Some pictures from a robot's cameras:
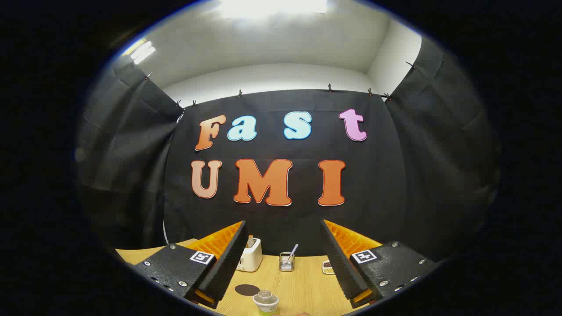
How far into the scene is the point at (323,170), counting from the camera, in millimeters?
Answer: 742 millimetres
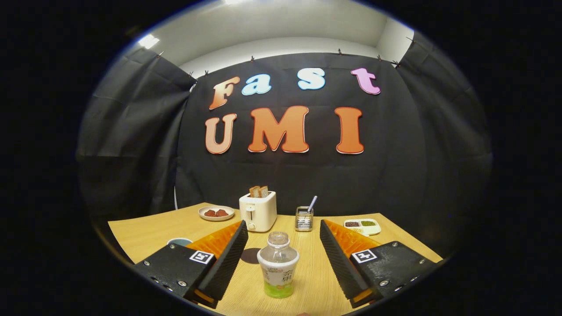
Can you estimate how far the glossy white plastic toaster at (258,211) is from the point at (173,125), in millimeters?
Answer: 1062 millimetres
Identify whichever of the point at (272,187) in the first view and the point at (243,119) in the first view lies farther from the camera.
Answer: The point at (243,119) in the first view
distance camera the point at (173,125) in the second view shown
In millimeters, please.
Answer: 869 millimetres
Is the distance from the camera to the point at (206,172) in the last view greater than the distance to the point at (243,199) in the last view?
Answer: Yes
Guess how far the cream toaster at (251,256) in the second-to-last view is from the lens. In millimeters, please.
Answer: 432 millimetres
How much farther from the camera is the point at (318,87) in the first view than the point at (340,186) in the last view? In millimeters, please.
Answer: 919 millimetres
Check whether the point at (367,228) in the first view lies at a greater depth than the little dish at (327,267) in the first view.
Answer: Yes
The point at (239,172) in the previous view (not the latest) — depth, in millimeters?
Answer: 780 millimetres
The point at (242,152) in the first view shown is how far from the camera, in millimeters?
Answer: 829 millimetres
